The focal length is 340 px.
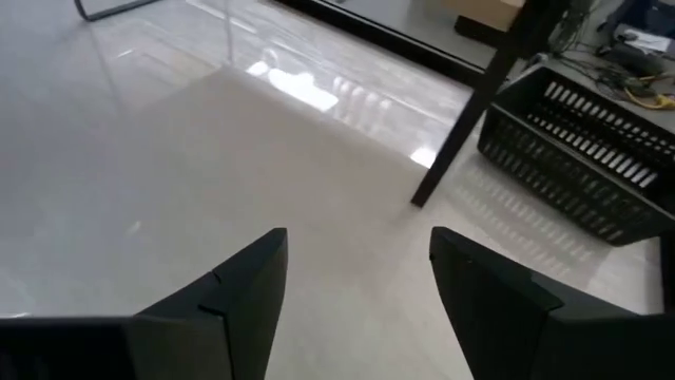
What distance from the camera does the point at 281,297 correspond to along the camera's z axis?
95 mm

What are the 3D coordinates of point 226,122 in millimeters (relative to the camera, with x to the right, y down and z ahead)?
(-95, -57, 292)

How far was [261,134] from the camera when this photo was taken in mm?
290

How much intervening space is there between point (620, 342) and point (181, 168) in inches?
10.30

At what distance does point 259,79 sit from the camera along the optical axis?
13.32 inches

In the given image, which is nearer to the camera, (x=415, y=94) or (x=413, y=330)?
(x=413, y=330)

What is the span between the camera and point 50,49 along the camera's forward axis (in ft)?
1.05

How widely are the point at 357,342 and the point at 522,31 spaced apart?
18.4cm

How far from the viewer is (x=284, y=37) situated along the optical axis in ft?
1.30

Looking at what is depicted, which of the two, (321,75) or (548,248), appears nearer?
(548,248)

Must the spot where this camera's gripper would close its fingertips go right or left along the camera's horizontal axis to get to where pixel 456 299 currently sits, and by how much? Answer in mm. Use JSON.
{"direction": "right", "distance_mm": 21}

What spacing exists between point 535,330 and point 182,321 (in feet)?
0.20

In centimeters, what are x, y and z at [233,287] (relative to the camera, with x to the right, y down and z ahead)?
(-2.0, 1.9, 6.7)

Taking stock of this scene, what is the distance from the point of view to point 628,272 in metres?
0.26

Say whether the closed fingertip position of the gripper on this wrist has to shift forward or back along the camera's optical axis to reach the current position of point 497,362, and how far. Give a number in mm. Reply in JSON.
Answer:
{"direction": "back", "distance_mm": 35}

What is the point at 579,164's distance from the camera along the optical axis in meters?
0.24

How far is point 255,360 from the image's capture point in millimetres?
75

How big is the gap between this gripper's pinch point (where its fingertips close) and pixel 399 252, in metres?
0.14

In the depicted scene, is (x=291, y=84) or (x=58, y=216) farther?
(x=291, y=84)

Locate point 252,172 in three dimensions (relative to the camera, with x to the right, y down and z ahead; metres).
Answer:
(-0.065, -0.013, 0.263)

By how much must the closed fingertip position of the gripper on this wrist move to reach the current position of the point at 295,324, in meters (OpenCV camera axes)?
(-0.034, 0.059, 0.088)

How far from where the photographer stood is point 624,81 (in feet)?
7.46

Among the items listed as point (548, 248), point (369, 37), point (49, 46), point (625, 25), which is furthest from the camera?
point (625, 25)

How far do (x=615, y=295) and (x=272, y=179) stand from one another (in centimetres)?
26.2

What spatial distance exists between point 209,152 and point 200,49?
15.2 centimetres

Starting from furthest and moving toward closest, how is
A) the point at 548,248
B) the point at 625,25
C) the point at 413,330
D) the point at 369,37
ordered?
1. the point at 625,25
2. the point at 369,37
3. the point at 548,248
4. the point at 413,330

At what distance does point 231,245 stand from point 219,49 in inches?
9.35
